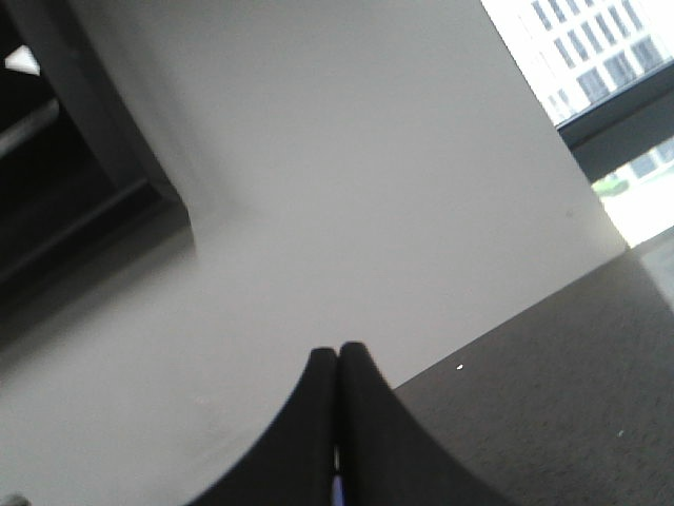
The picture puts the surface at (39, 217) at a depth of 23.4 in.
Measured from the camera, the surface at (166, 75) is 24.2 in away.
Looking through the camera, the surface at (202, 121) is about 24.2 in away.
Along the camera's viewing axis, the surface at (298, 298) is 24.2 in out.
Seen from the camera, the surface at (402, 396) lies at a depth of 22.1 in.
